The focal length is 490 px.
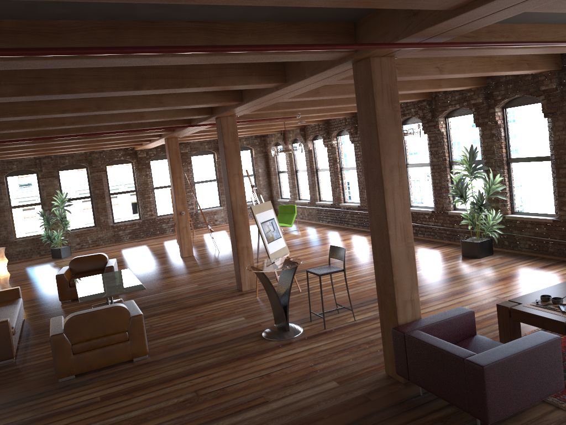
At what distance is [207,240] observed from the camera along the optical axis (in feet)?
49.4

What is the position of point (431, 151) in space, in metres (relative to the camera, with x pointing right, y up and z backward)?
(3.25, 0.83, -10.72)

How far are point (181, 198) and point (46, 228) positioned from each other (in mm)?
6023

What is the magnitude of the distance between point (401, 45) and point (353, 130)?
930 cm

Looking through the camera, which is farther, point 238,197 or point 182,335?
point 238,197

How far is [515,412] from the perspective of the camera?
3.97 metres

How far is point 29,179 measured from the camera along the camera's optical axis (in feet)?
51.1

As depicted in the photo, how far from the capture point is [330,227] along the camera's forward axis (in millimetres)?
14764

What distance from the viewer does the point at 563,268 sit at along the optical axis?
7.73m

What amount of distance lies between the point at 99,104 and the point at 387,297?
4.24 m

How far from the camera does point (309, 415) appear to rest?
4307 millimetres

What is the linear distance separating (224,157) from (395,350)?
4963mm

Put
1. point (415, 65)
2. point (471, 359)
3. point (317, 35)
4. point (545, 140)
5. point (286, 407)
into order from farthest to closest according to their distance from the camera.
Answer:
1. point (545, 140)
2. point (415, 65)
3. point (286, 407)
4. point (317, 35)
5. point (471, 359)

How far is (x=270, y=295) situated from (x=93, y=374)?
2298mm

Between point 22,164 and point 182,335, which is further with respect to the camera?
point 22,164

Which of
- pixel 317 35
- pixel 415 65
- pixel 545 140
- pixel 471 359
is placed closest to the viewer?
pixel 471 359

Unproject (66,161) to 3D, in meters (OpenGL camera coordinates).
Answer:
(-7.01, 0.90, -15.82)

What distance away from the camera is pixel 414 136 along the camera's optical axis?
8053 millimetres

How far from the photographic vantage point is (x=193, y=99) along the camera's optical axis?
22.1ft

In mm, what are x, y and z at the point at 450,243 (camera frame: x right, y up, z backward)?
(3599, -1147, -10539)

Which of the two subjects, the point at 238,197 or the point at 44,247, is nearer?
the point at 238,197

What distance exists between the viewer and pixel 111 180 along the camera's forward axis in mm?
16630

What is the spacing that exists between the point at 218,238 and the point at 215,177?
3652 millimetres
